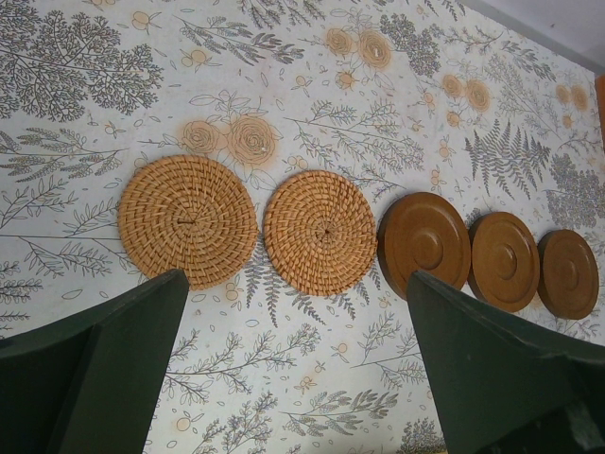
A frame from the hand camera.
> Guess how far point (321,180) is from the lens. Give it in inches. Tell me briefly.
Its depth is about 12.5 inches.
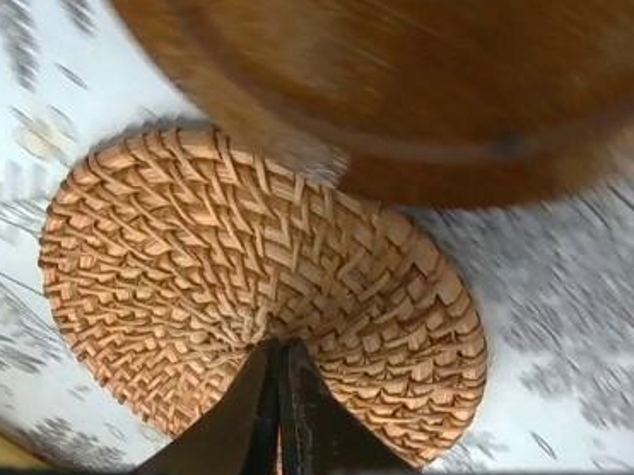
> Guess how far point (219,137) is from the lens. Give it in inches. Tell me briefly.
Its depth is about 4.8 inches.
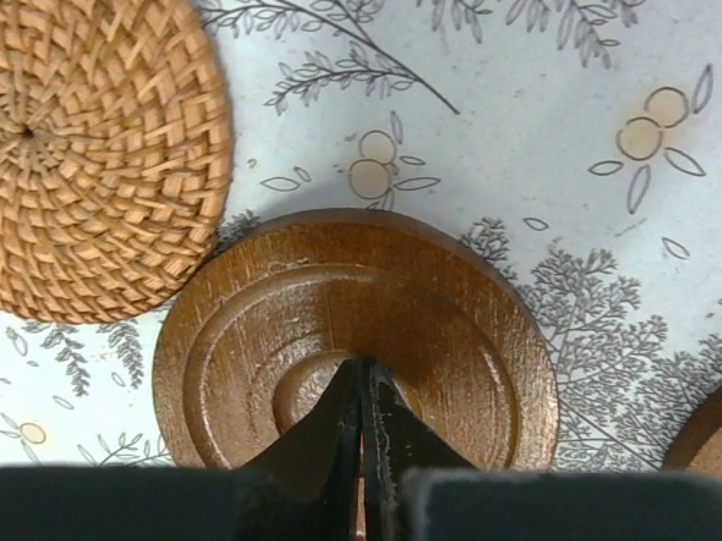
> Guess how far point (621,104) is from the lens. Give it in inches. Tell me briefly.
Its depth is about 4.8 inches.
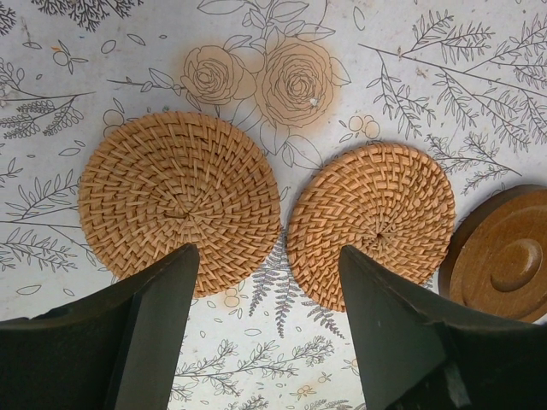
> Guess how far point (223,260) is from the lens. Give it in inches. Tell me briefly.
Its depth is about 7.0 inches.
